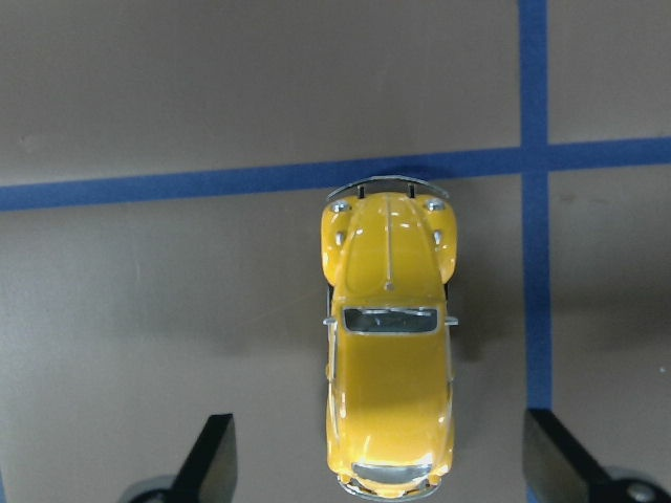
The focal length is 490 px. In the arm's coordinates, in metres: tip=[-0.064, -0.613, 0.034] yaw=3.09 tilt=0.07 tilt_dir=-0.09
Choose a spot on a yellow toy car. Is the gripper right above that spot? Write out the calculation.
Yellow toy car: pixel (388, 225)
Going straight down, the gripper lands at: (376, 427)
Offset right in the picture ~ 0.005 m
Offset up in the picture ~ 0.066 m
Picture right, in the arm's axes = (cos(yaw), sin(yaw)) = (cos(3.09), sin(3.09)) = (-0.999, 0.052)
Picture up, in the arm's axes = (-sin(yaw), cos(yaw)) = (-0.052, -0.999)
Move = offset right * picture right + offset up * picture up = 0.005 * (-0.999, 0.052) + 0.066 * (-0.052, -0.999) = (-0.008, -0.066) m
Target = tip + move = (-0.064, -0.613) + (-0.008, -0.066) = (-0.072, -0.679) m
Distance to move = sqrt((-0.008)**2 + (-0.066)**2) = 0.066 m
Lined up (within 0.02 m)? 0.066 >= 0.02, so no
